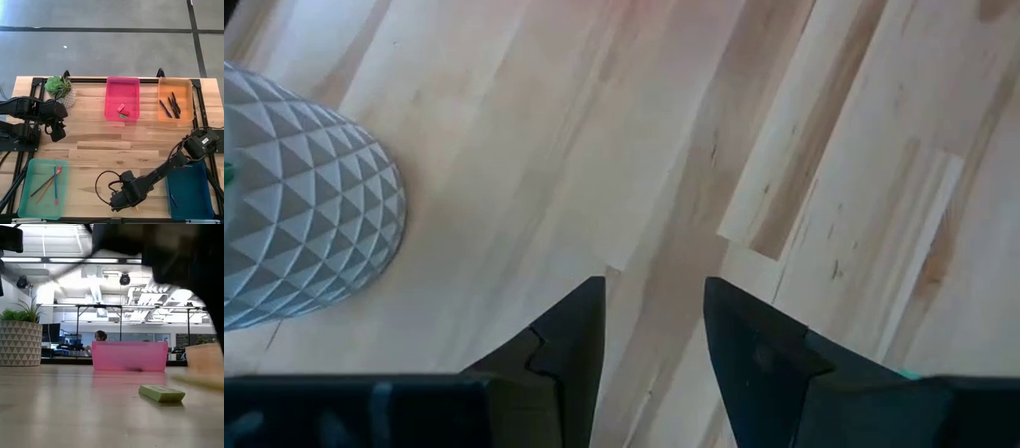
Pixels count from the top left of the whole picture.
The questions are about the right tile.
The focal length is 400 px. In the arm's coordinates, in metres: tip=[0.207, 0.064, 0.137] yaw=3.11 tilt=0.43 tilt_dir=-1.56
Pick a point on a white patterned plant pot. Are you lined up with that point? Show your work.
White patterned plant pot: pixel (293, 199)
Spot straight below the gripper: (645, 276)
Error right in the picture ≈ -0.153 m
Error up in the picture ≈ 0.035 m
Picture right, in the arm's axes = (cos(yaw), sin(yaw)) = (cos(3.11), sin(3.11)) = (-1.000, 0.032)
Picture up, in the arm's axes = (-sin(yaw), cos(yaw)) = (-0.032, -1.000)
Move = error right × picture right + error up × picture up = -0.153 × (-1.000, 0.032) + 0.035 × (-0.032, -1.000) = (0.152, -0.040) m
Goal = tip + move = (0.207, 0.064) + (0.152, -0.040) = (0.359, 0.024) m
Distance to move = √(0.152² + (-0.040)²) = 0.157 m
Lined up (within 0.02 m)? 0.157 ≥ 0.02, so no
